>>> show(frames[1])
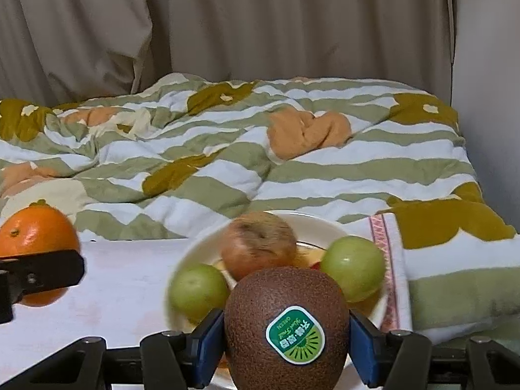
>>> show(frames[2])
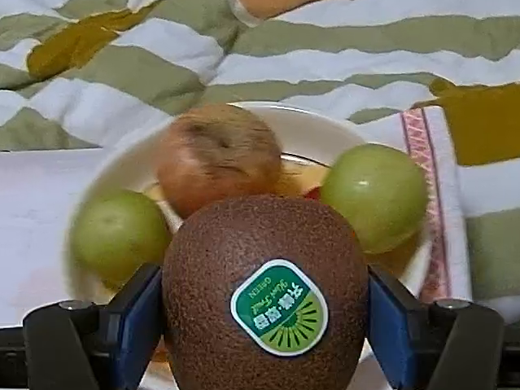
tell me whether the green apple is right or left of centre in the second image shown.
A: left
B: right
B: right

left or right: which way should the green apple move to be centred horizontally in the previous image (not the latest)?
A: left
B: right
A: left

